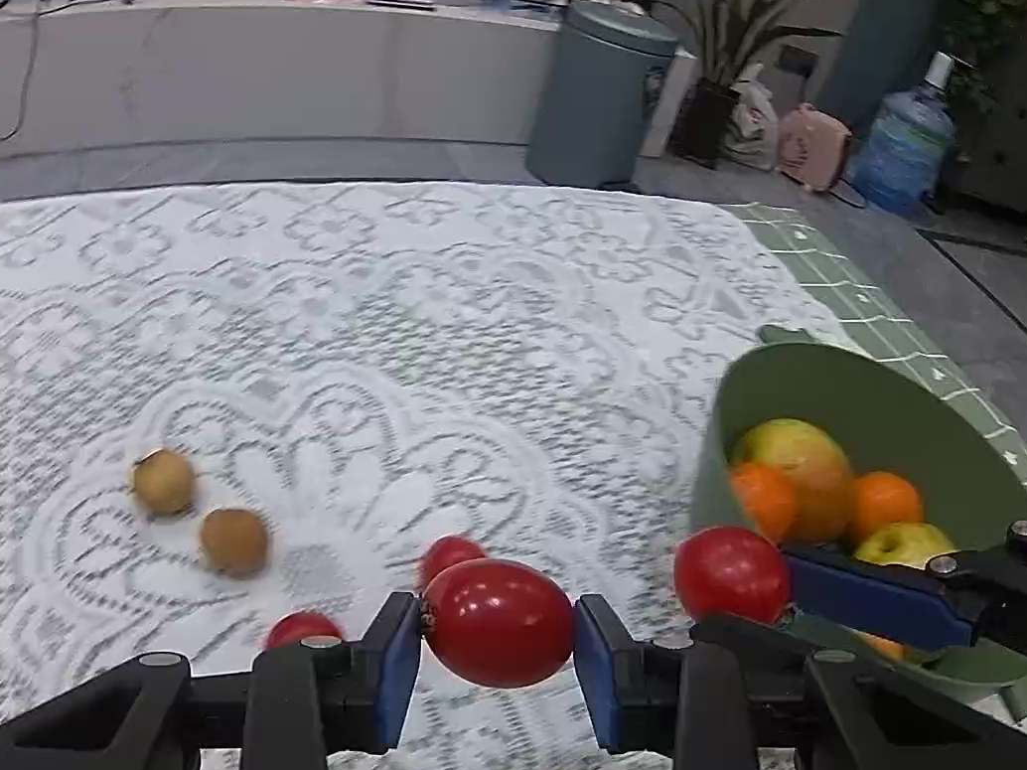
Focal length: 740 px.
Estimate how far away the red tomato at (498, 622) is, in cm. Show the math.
Real size ≈ 2.6 cm
Edge pixels: (498, 560), (498, 687)
Apparent size = 687 - 560 = 127 px
Distance = focal length · real size / apparent size = 740 · 2.6 / 127 = 15.1 cm
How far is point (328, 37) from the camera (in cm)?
131.9
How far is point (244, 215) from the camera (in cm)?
46.1
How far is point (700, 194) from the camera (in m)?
1.737
